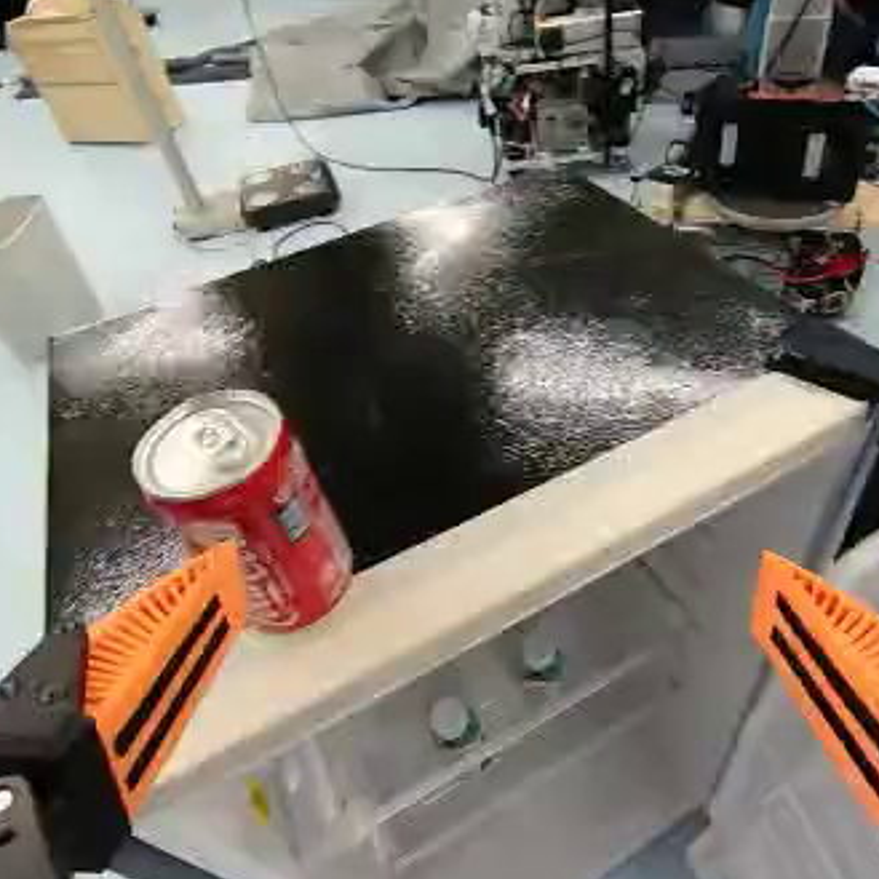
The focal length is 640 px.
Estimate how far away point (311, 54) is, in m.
3.74
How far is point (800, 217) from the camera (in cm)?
128.6
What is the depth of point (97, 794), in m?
0.11
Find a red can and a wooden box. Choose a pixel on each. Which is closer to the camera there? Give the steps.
Red can: at (263, 503), depth ≈ 26.1 cm
Wooden box: at (94, 68), depth ≈ 287.0 cm
Comparison: 26.1 < 287.0
Closer to the camera: red can
